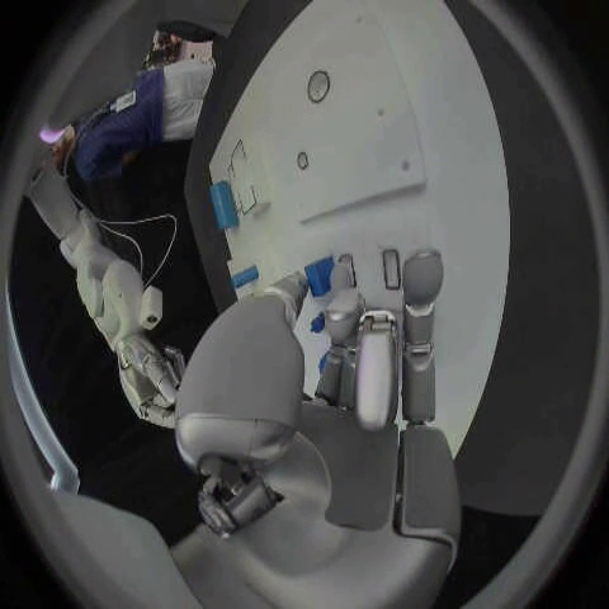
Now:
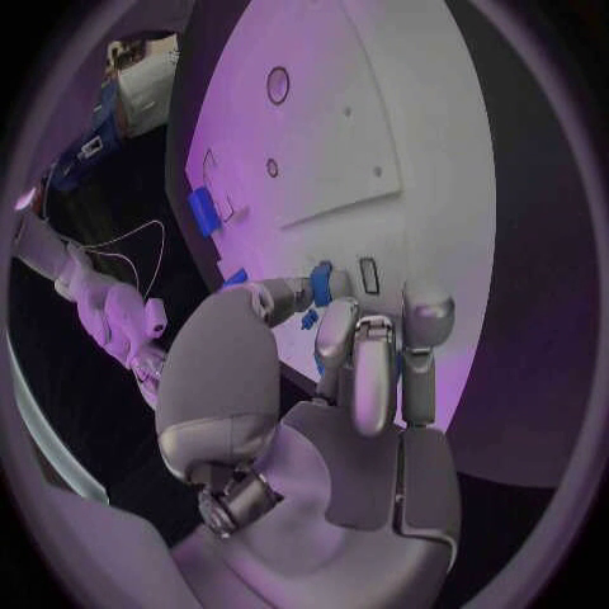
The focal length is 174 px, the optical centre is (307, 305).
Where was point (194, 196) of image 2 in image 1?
[215, 189]
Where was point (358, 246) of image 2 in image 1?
[381, 239]
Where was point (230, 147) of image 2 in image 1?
[261, 141]
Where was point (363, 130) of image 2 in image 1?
[393, 129]
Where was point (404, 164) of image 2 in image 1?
[427, 162]
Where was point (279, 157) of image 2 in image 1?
[311, 151]
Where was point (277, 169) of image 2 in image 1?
[307, 161]
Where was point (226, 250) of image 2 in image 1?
[238, 248]
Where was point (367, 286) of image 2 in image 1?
[388, 279]
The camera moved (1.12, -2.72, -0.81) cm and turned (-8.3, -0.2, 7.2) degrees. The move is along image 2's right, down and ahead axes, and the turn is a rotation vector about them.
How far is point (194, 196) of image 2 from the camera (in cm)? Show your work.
Same point in image 1: (215, 189)
Lens distortion: too large to triangulate
Depth by eye ≈ 20.4 cm
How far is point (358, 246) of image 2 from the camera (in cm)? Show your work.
Same point in image 1: (381, 239)
Lens distortion: too large to triangulate
Depth by eye ≈ 11.3 cm
